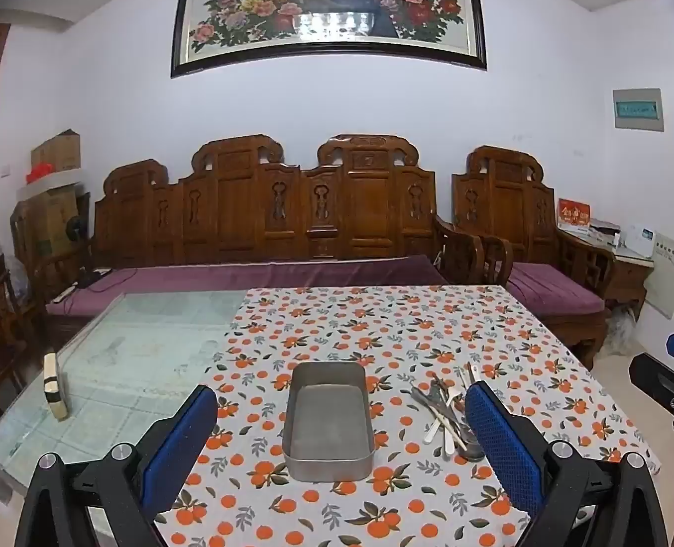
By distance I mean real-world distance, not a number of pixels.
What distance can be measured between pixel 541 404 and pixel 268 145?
5.192 ft

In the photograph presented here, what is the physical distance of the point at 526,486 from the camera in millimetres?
57

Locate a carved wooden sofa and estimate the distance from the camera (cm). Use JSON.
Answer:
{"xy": [262, 221], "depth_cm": 155.9}

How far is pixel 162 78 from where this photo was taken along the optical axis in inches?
53.28

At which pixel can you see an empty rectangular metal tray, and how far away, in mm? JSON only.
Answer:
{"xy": [329, 422], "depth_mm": 445}

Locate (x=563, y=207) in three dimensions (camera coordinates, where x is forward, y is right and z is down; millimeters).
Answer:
(1498, 1405, -450)

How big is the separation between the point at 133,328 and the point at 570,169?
2.352m

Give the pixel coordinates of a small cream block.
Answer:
(54, 385)

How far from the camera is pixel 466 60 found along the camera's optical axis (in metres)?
1.314

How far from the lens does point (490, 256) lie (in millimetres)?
1136

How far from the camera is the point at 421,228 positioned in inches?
61.07

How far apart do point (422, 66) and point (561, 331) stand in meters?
1.505

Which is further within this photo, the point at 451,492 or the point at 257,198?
the point at 257,198

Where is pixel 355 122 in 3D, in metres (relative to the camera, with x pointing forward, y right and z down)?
(1.478, 0.095, -0.804)

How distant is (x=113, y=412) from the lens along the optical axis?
42.9 cm

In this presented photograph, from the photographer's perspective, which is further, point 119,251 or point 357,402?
point 119,251

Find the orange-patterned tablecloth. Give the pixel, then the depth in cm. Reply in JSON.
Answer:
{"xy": [342, 524], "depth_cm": 27.9}

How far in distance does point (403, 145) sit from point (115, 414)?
1613 millimetres

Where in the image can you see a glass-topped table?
[133, 360]

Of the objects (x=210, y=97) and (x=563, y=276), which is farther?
(x=210, y=97)

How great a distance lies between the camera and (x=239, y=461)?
368 mm

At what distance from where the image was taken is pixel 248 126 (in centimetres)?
148.3
